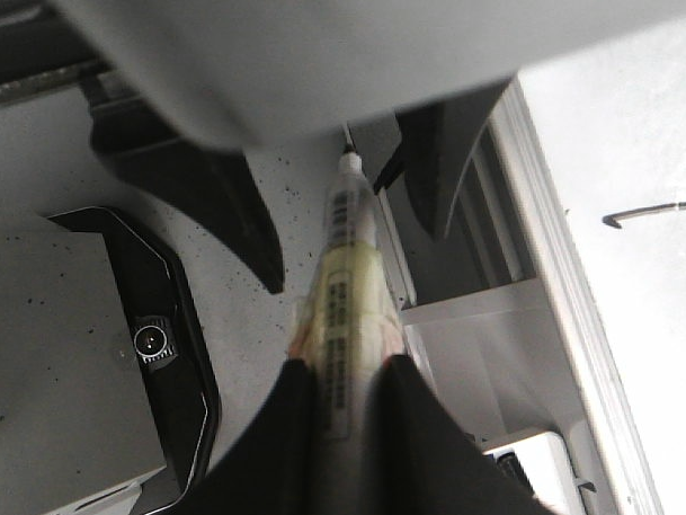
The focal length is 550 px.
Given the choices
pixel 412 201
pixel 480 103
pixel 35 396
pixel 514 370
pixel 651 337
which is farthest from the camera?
pixel 35 396

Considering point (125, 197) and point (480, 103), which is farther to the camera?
point (125, 197)

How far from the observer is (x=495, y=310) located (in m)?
0.440

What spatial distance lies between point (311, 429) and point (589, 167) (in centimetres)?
22.6

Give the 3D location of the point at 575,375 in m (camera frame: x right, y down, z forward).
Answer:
(0.116, 0.059, 0.279)

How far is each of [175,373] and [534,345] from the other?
0.655 m

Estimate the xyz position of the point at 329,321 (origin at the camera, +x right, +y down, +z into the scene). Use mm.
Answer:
(-3, 14, 119)

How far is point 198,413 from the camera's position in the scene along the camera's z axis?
0.922 m

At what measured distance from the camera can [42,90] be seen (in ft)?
0.362

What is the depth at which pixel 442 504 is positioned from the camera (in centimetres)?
6.6

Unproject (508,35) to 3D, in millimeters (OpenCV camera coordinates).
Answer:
(11, -15, 37)

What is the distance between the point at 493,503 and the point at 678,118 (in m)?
0.239

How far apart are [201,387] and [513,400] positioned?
0.615m

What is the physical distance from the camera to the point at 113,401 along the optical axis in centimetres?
72.5

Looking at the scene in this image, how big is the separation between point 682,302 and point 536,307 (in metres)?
0.130

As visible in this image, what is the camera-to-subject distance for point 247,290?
1067mm

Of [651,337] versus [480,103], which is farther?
[651,337]

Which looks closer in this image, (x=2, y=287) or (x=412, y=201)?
(x=412, y=201)

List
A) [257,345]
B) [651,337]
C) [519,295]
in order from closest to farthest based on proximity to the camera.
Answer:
[651,337]
[519,295]
[257,345]

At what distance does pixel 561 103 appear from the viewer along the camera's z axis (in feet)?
0.904

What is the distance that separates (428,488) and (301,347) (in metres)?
0.057

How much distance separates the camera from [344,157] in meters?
0.173

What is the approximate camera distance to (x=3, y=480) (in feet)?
1.659
